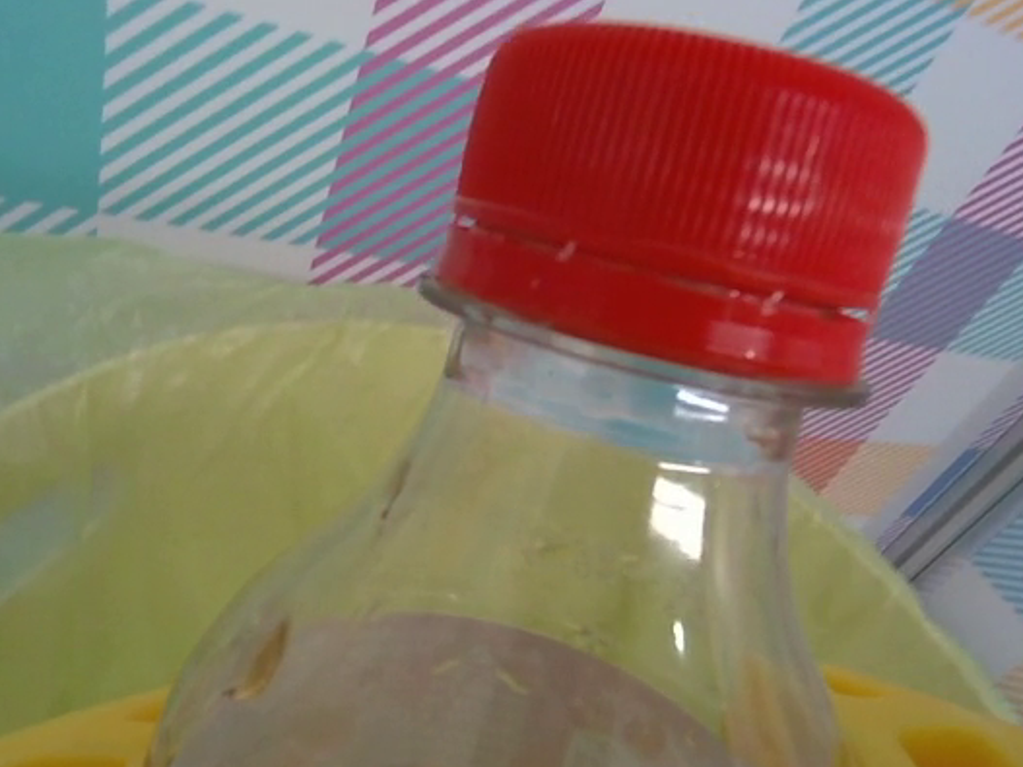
If y grows downward from the top of the photo, does the red cap @ (680,197) have a bigger y than the red-capped bottle @ (538,668)?
no
Between saying the red cap @ (680,197) is on the photo's right and saying it is on the photo's left, which is accurate, the first or the second?
the first
If a horizontal line sweeps up the photo from its bottom edge, which would it touch first, the red cap @ (680,197) or the red-capped bottle @ (538,668)?
the red-capped bottle
